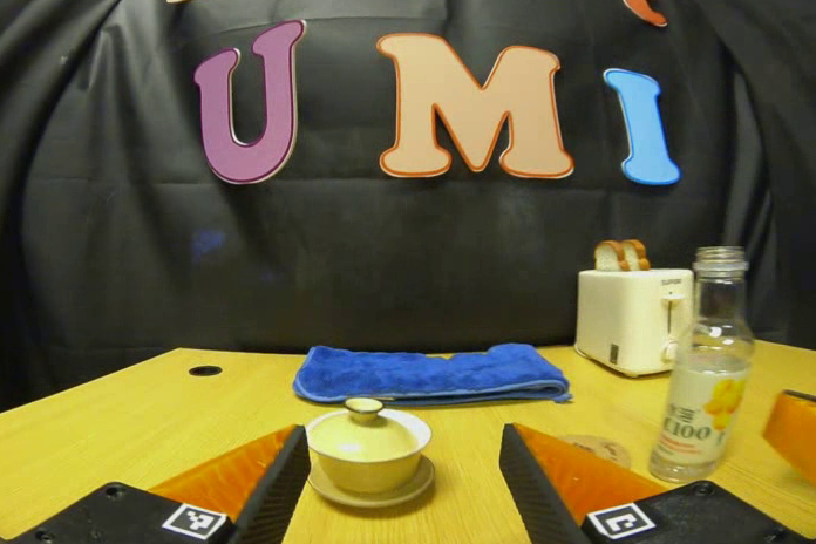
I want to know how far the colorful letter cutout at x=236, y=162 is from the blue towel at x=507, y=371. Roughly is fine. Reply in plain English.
Measured point to point, the colorful letter cutout at x=236, y=162 and the blue towel at x=507, y=371 are 56cm apart.

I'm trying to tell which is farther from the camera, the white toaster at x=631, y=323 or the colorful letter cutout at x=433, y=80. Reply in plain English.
Of the white toaster at x=631, y=323 and the colorful letter cutout at x=433, y=80, the one with the larger depth is the colorful letter cutout.

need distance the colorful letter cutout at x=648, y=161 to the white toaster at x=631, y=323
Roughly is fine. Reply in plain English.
A string stretched from the colorful letter cutout at x=648, y=161 to the white toaster at x=631, y=323 would measure 41cm.

